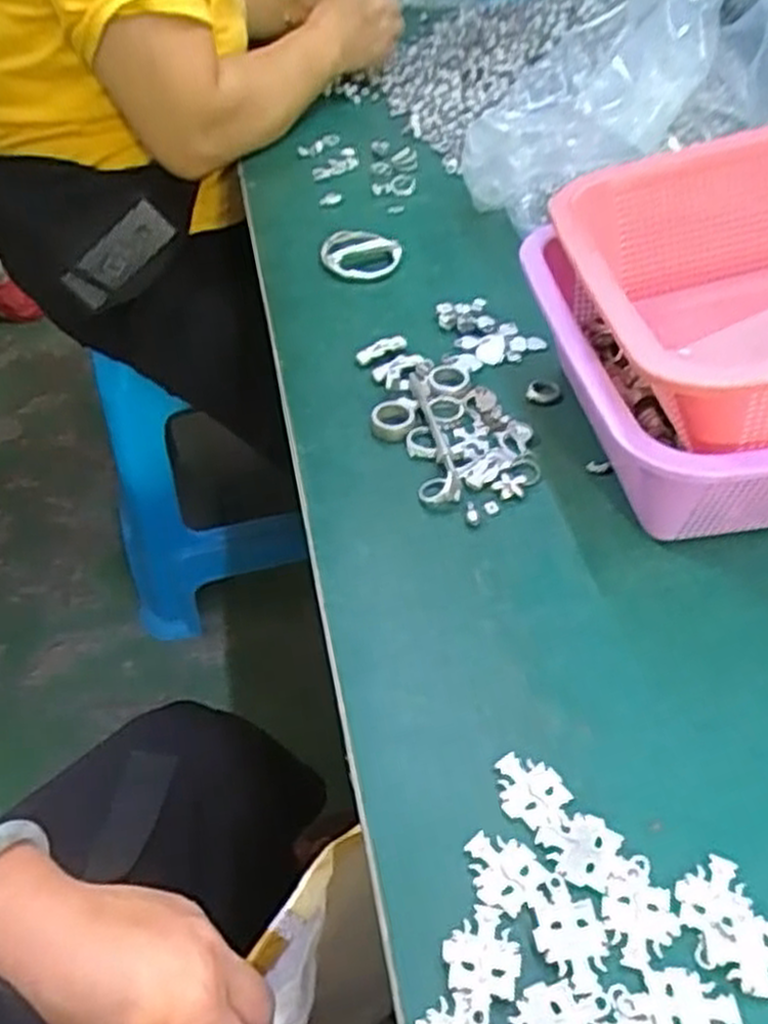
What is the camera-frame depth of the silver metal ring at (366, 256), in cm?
61.1
